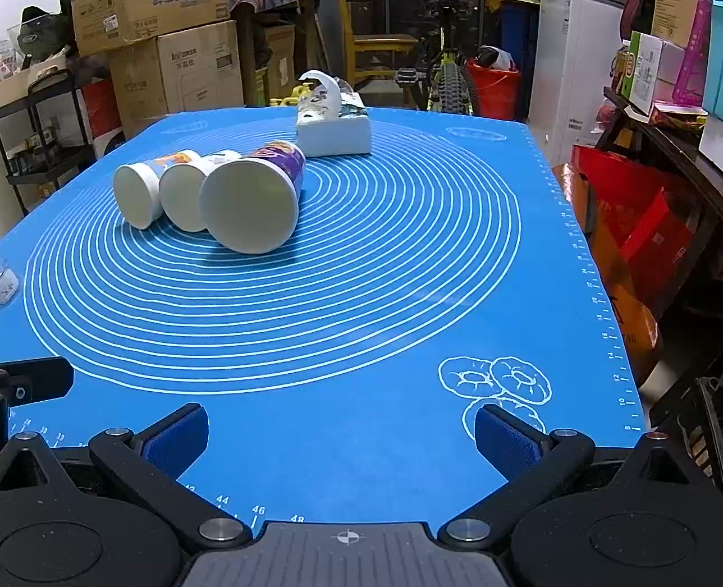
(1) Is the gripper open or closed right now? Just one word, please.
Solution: Open
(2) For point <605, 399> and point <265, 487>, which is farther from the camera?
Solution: Point <605, 399>.
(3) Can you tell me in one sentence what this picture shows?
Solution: Seen from just behind a pair of gripper fingers, three cups lie on their sides near a white tissue box, with cardboard boxes, a bicycle and other clutter in the background.
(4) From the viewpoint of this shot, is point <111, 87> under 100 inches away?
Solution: Yes.
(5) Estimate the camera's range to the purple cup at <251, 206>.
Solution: 12.4 inches.
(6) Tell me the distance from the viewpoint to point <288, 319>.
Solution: 11.0 inches.
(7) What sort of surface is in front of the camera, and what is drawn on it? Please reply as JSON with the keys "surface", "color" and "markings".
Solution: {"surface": "mat", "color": "blue", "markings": "white concentric rings, flower-like outlines and ruler marks along the edges"}
